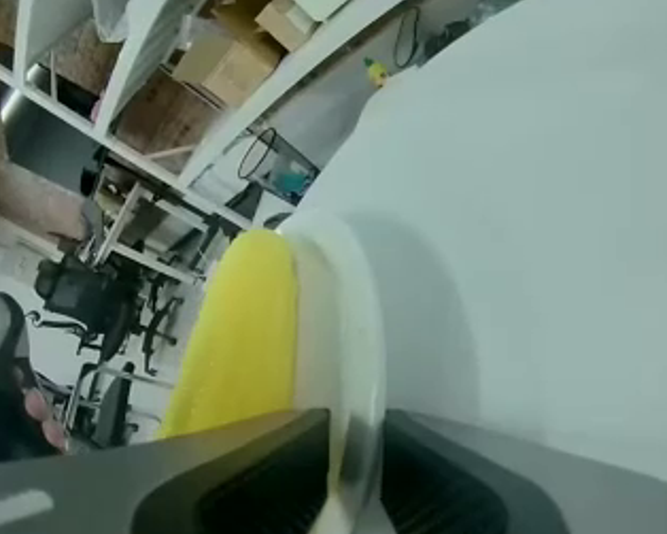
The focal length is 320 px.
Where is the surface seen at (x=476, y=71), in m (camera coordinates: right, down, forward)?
(0.080, -0.111, 0.153)

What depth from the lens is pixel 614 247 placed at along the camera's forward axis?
0.077 m

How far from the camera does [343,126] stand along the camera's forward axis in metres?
1.317

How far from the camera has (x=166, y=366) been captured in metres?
2.244

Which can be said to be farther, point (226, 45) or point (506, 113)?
point (226, 45)

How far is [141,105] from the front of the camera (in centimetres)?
168.9

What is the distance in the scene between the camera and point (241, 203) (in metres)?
2.115

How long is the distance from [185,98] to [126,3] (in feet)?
2.833

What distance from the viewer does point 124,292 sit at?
2.209 metres

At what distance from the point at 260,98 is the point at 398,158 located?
0.927 m

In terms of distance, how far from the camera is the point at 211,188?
230.1cm

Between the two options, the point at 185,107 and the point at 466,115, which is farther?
the point at 185,107

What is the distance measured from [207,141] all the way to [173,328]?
175.3 cm

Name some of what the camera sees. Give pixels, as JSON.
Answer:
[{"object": "corn", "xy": [236, 335]}]

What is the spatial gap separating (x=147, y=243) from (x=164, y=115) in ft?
6.281

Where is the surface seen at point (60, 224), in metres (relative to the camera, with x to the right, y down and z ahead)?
(-3.405, -0.493, 3.361)

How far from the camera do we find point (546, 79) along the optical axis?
117 millimetres

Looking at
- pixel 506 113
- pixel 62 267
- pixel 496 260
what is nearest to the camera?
pixel 496 260
